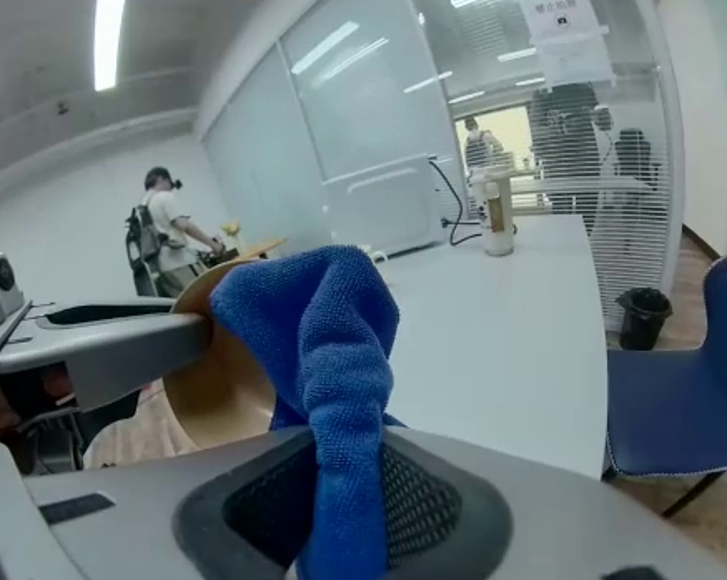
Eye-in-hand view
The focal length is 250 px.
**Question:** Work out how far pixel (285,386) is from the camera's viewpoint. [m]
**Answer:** Approximately 0.1 m

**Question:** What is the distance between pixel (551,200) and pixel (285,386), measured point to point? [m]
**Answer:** Approximately 1.5 m

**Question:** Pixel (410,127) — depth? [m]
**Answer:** Approximately 1.3 m

